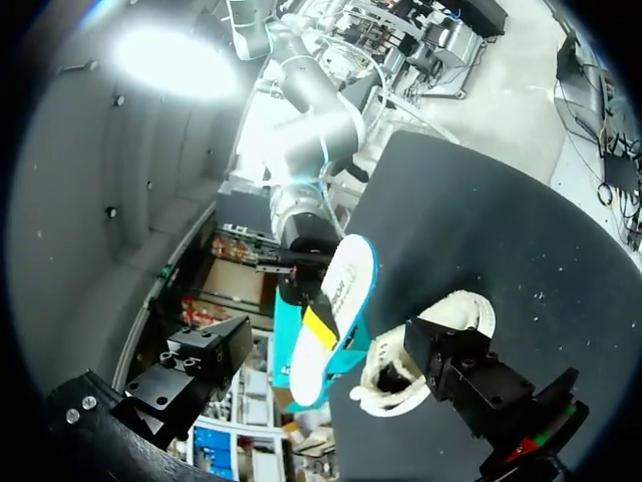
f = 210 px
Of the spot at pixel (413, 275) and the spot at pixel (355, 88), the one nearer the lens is the spot at pixel (413, 275).
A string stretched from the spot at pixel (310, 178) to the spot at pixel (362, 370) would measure 406 millimeters.
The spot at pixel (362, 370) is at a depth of 406 millimeters.
